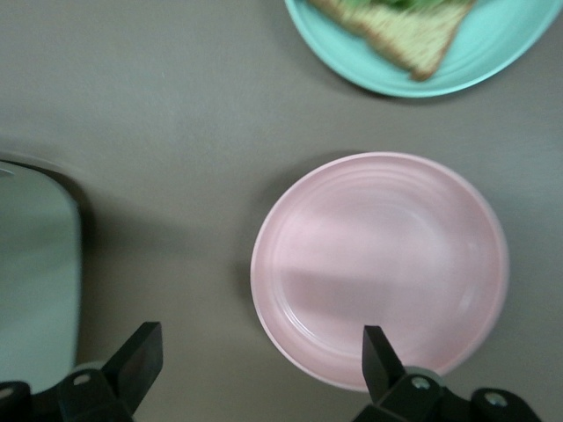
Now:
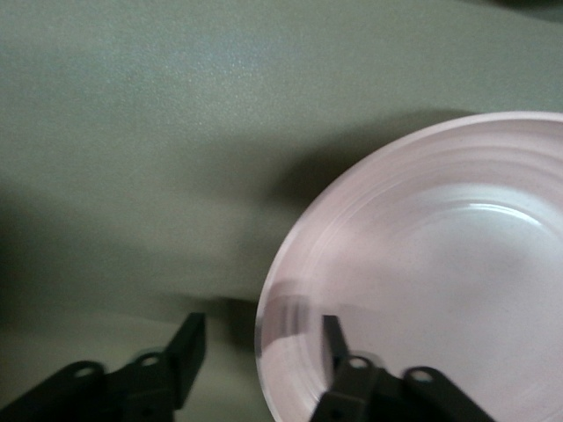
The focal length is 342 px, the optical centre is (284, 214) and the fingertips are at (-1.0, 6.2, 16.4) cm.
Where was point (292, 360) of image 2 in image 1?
[272, 301]
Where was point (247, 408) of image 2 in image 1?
[254, 341]
